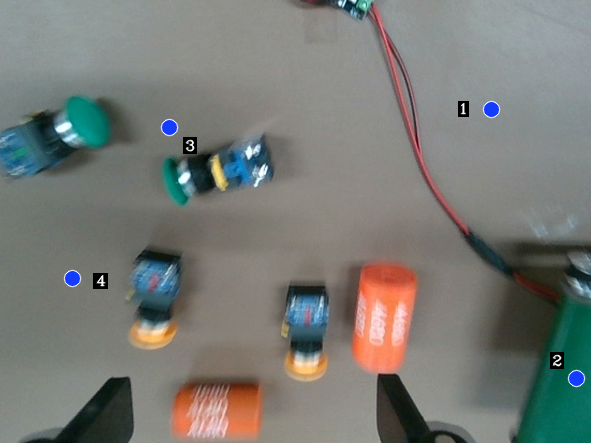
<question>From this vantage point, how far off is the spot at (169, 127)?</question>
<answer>319 mm</answer>
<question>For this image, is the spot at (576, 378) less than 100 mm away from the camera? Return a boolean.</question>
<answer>false</answer>
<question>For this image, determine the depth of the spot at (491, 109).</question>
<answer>313 mm</answer>
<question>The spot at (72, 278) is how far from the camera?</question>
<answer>367 mm</answer>
